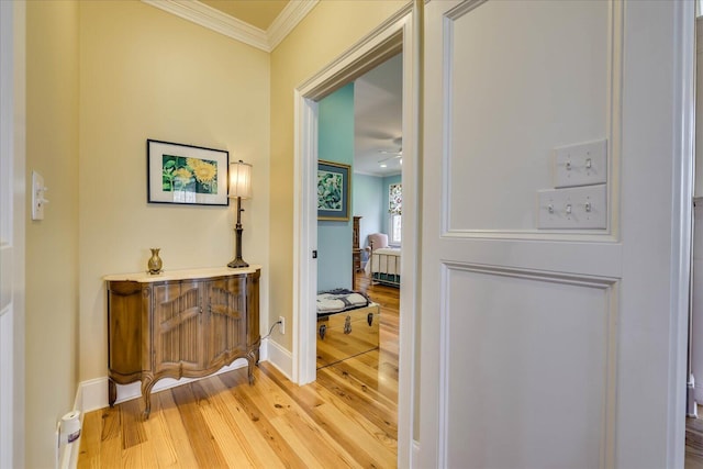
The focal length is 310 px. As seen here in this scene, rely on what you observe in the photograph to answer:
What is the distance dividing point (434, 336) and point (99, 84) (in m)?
2.38

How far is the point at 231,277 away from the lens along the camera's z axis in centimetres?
206

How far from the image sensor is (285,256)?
2340mm

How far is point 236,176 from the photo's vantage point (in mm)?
2254

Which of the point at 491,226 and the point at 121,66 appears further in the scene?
the point at 121,66

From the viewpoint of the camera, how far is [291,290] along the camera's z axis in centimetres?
225

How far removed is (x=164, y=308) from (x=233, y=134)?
1.36 m

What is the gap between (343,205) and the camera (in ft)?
10.8

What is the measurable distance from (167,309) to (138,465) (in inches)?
29.4

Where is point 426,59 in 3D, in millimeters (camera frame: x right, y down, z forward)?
(305, -708, 1237)

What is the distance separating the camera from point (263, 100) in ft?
8.33

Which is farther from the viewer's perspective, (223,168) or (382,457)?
(223,168)

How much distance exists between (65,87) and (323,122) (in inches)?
77.8

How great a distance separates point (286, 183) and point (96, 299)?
4.59ft

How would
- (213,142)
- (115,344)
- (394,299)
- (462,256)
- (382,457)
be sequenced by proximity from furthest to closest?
(394,299) → (213,142) → (115,344) → (382,457) → (462,256)

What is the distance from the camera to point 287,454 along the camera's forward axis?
59.0 inches

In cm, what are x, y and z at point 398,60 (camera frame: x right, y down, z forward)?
(43, -160, 282)

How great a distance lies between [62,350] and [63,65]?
117cm

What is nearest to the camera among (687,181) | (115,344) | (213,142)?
(687,181)

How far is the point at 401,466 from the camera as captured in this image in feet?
4.50

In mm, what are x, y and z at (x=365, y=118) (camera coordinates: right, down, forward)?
(204, -1733, 4543)

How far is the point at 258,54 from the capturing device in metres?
2.51

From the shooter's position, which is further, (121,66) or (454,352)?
(121,66)
